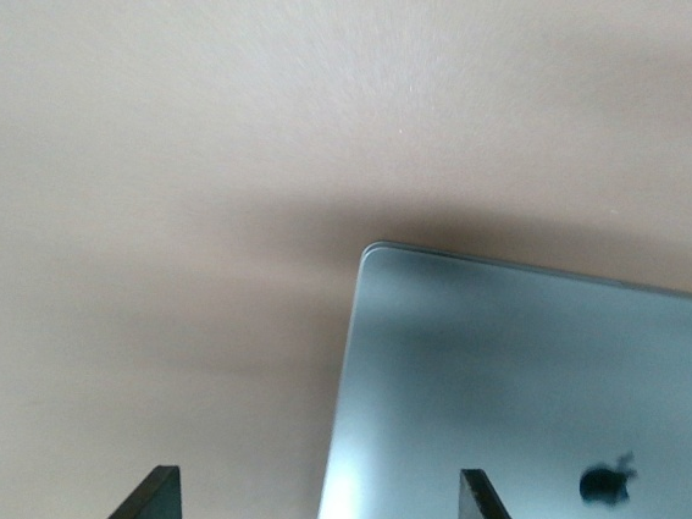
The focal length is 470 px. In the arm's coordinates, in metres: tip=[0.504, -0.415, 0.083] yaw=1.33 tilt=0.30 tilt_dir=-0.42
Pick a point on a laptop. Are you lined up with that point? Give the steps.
Laptop: pixel (585, 390)
Where the gripper would land: (340, 356)
Error right in the image ≈ 0.125 m
Error up in the image ≈ -0.016 m
Image right, in the arm's axes = (cos(yaw), sin(yaw)) = (cos(1.33), sin(1.33)) = (0.238, 0.971)
Image up, in the arm's axes = (-sin(yaw), cos(yaw)) = (-0.971, 0.238)
Move = error right × image right + error up × image up = 0.125 × (0.238, 0.971) + (-0.016) × (-0.971, 0.238) = (0.045, 0.118) m
New position = tip + move = (0.504, -0.415) + (0.045, 0.118) = (0.549, -0.297) m
Length of the move = √(0.045² + 0.118²) = 0.126 m
Lined up (within 0.02 m)? 0.126 ≥ 0.02, so no
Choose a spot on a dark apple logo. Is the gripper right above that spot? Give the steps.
Dark apple logo: pixel (604, 482)
Where the gripper would land: (340, 356)
Error right in the image ≈ 0.144 m
Error up in the image ≈ -0.074 m
Image right, in the arm's axes = (cos(yaw), sin(yaw)) = (cos(1.33), sin(1.33)) = (0.238, 0.971)
Image up, in the arm's axes = (-sin(yaw), cos(yaw)) = (-0.971, 0.238)
Move = error right × image right + error up × image up = 0.144 × (0.238, 0.971) + (-0.074) × (-0.971, 0.238) = (0.106, 0.122) m
New position = tip + move = (0.504, -0.415) + (0.106, 0.122) = (0.610, -0.293) m
Length of the move = √(0.106² + 0.122²) = 0.162 m
Lined up (within 0.02 m)? 0.162 ≥ 0.02, so no
